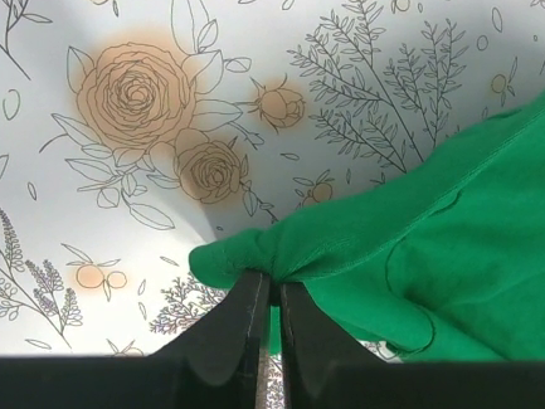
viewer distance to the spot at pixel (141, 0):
173mm.
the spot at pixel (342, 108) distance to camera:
211mm.
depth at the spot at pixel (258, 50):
191mm.
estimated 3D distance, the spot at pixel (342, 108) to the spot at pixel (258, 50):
44mm.
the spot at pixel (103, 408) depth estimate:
31mm.
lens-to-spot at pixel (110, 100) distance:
182mm.
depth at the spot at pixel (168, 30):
179mm.
